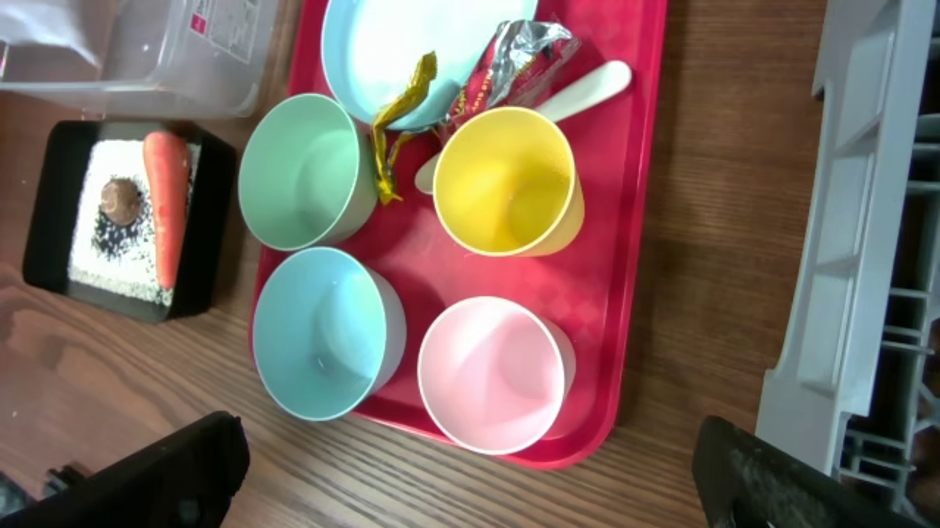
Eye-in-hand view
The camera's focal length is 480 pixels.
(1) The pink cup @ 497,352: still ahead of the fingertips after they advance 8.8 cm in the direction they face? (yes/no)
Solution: yes
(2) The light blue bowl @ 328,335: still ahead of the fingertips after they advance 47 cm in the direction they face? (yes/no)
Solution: no
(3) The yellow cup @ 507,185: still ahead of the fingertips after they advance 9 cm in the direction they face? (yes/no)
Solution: yes
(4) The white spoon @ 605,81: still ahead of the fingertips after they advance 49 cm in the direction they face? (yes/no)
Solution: no
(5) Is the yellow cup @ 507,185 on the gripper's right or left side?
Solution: right
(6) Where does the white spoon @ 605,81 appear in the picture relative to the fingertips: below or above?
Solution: above
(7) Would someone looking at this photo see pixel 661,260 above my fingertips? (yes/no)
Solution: yes
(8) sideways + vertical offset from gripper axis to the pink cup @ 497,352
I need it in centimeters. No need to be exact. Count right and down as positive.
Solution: [2, 11]
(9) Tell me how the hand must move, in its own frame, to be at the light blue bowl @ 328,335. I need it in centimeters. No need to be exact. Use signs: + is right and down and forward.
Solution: [-11, 14, 25]
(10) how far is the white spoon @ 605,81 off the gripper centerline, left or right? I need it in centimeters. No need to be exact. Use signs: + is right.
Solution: 9
